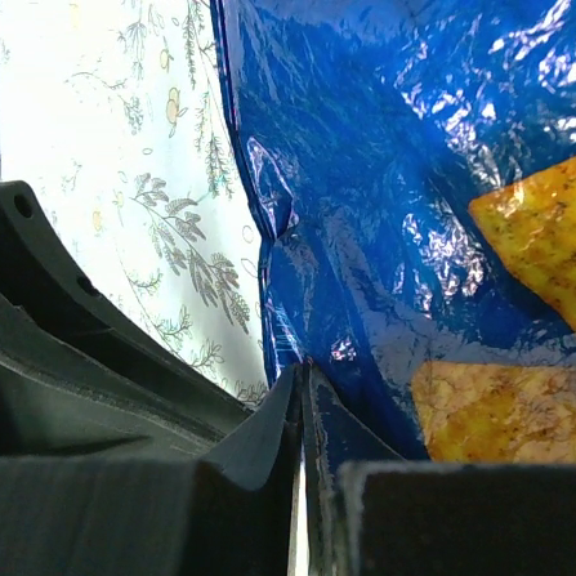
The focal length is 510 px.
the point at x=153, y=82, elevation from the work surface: 0.0 centimeters
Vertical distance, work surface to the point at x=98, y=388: 5.5 centimeters
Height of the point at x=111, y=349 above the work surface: 4.4 centimeters
